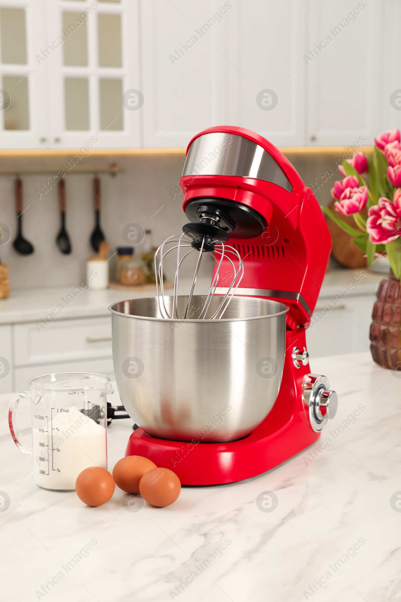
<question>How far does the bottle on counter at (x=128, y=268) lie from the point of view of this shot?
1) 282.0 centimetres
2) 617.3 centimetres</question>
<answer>1</answer>
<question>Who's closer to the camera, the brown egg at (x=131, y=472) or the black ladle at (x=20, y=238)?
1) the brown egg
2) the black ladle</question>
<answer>1</answer>
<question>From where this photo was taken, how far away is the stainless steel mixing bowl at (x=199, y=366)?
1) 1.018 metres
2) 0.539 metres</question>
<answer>1</answer>
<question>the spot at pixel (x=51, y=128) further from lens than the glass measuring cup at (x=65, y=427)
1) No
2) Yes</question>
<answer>2</answer>
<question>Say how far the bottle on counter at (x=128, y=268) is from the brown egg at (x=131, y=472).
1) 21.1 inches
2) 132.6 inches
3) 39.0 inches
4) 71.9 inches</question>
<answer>4</answer>
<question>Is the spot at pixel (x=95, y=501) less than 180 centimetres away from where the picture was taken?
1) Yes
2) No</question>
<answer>1</answer>
